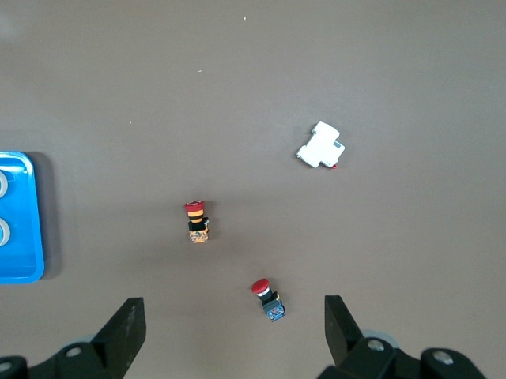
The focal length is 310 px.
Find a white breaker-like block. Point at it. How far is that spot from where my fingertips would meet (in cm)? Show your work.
Where the fingertips would meet: pixel (234, 302), depth ≈ 16.4 cm
White breaker-like block: pixel (322, 149), depth ≈ 55.5 cm
Forward = object depth - fingertip depth = 55.5 - 16.4 = 39.1 cm
Right of the fingertips ≈ 13.3 cm
Down from the fingertips ≈ -13.4 cm
Total distance = √(forward² + right² + down²) = √(39.1² + 13.3² + (-13.4)²) = 43.4 cm
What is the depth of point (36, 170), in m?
0.612
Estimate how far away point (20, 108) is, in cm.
59.9
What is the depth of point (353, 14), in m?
0.559
